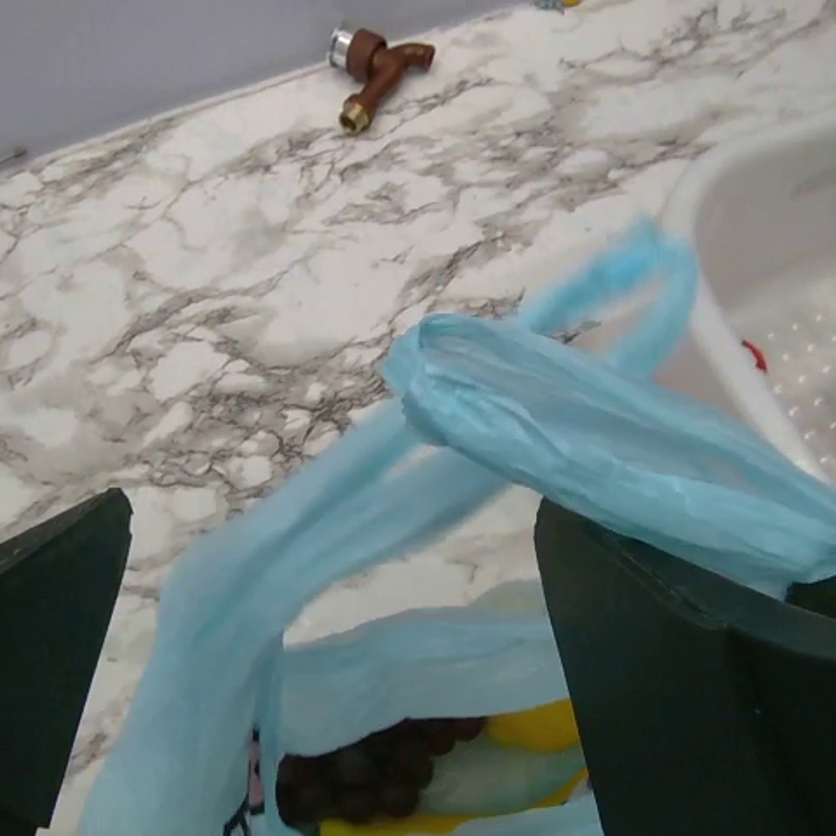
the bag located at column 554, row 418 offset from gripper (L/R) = right 1.7 inches
